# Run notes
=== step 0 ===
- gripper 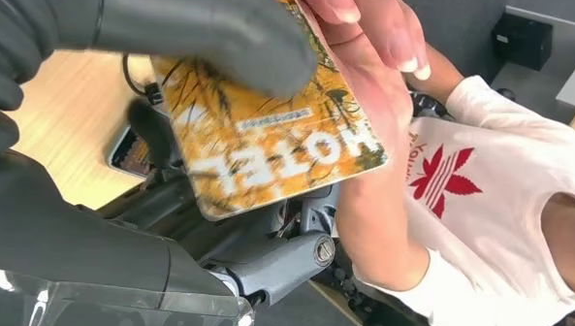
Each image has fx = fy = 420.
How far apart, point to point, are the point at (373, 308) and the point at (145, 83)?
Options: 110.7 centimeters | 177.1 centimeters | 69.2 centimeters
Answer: 177.1 centimeters
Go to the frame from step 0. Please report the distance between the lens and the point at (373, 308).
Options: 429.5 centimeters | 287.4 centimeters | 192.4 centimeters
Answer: 192.4 centimeters
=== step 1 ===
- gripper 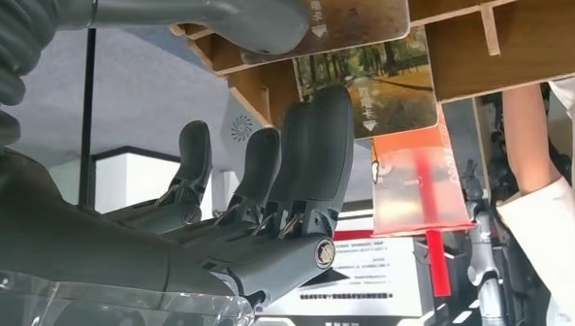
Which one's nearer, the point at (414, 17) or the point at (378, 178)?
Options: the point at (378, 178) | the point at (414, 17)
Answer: the point at (414, 17)
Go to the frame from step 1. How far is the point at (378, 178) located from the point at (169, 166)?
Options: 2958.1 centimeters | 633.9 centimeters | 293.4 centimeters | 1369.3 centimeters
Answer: 293.4 centimeters
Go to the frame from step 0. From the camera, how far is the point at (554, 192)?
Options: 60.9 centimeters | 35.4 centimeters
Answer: 60.9 centimeters
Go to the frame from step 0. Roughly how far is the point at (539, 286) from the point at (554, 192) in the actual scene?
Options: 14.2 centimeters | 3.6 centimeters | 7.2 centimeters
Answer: 14.2 centimeters
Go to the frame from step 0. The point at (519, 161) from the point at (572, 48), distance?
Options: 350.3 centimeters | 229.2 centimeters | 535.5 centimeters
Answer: 229.2 centimeters
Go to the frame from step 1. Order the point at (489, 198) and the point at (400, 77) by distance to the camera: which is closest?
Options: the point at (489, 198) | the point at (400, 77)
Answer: the point at (400, 77)
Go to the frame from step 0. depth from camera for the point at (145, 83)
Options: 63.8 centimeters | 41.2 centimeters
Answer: 41.2 centimeters
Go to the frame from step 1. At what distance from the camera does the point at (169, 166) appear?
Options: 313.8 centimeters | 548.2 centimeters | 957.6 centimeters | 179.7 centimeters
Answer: 313.8 centimeters
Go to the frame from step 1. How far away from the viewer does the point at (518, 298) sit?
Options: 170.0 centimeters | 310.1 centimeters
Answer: 170.0 centimeters
